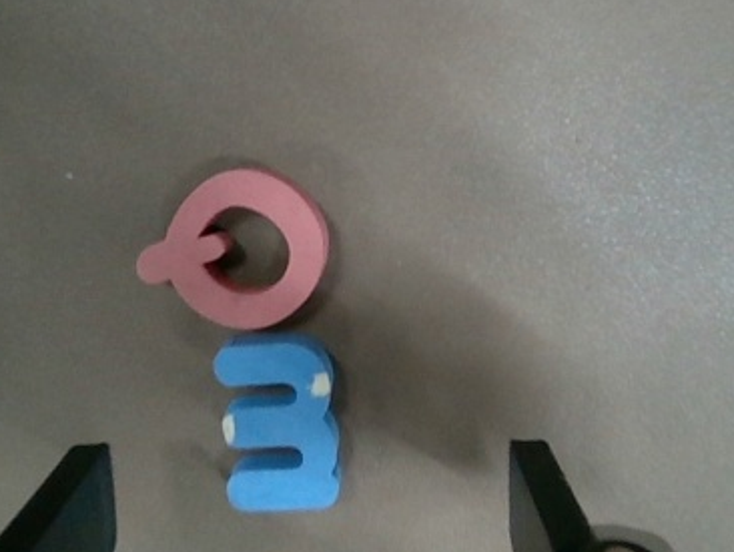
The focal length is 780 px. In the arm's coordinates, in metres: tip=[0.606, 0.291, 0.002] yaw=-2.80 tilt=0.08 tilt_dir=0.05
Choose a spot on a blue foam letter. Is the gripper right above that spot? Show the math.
Blue foam letter: pixel (297, 480)
Where the gripper would land: (310, 466)
Error right in the picture ≈ -0.002 m
Error up in the picture ≈ -0.002 m
Picture right, in the arm's axes = (cos(yaw), sin(yaw)) = (cos(-2.80), sin(-2.80)) = (-0.942, -0.335)
Picture up, in the arm's axes = (-sin(yaw), cos(yaw)) = (0.335, -0.942)
Move = error right · picture right + error up · picture up = -0.002 · (-0.942, -0.335) + (-0.002) · (0.335, -0.942) = (0.001, 0.003) m
Goal = tip + move = (0.606, 0.291) + (0.001, 0.003) = (0.607, 0.294) m
Distance to move = √(0.001² + 0.003²) = 0.003 m
Lined up (within 0.02 m)? 0.003 < 0.02, so yes
